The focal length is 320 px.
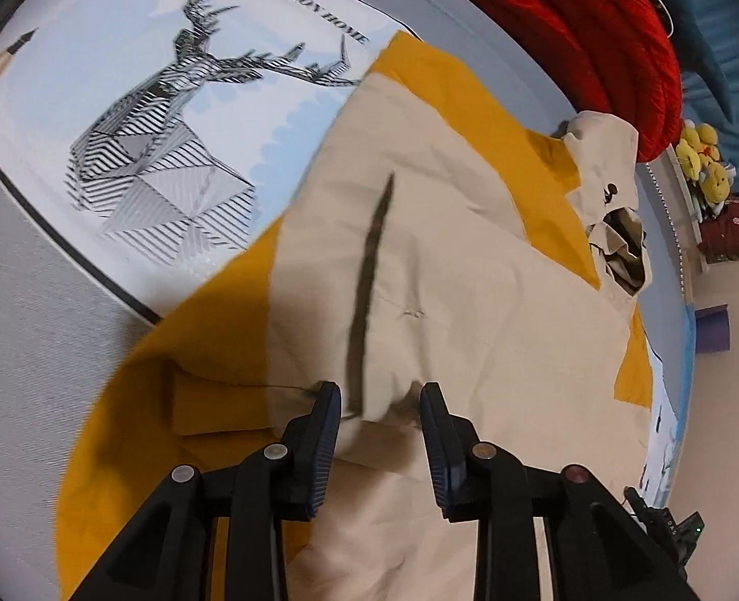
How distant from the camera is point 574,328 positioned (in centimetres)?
19.3

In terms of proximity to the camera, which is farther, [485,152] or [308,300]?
[485,152]

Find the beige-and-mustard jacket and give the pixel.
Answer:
(466, 280)

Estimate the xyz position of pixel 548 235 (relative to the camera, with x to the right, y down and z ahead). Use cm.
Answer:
(12.4, -4.6, 19.2)

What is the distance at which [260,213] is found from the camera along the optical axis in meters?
0.144

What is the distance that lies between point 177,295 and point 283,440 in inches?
3.26

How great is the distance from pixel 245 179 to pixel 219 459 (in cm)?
12.9

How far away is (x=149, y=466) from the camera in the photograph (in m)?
0.093

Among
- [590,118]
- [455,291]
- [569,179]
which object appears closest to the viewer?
[455,291]

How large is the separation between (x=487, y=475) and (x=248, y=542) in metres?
0.059

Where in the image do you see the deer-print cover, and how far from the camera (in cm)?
(169,132), 12.4 cm

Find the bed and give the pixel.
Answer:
(35, 321)

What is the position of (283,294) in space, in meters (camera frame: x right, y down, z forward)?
(-0.033, -0.003, 0.119)

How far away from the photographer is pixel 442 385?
5.27 inches

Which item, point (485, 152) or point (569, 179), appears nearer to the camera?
point (485, 152)

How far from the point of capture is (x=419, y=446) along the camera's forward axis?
0.135 metres

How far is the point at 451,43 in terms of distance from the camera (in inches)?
9.79

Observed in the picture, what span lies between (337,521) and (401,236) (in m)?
0.132

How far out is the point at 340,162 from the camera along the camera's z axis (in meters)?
0.134

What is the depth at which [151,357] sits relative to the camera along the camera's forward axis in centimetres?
9.0
